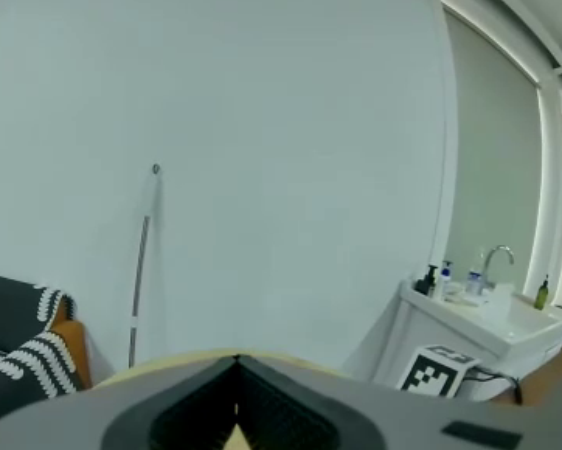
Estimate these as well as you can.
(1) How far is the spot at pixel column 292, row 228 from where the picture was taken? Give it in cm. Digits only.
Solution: 82.6
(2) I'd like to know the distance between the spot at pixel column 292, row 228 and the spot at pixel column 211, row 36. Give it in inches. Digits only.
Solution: 29.7
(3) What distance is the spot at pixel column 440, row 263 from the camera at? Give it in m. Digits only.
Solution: 1.012
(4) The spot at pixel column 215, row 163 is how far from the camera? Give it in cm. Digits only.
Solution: 74.4
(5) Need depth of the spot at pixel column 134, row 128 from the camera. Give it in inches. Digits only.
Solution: 26.3
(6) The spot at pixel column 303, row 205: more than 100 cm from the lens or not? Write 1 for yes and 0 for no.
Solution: 0
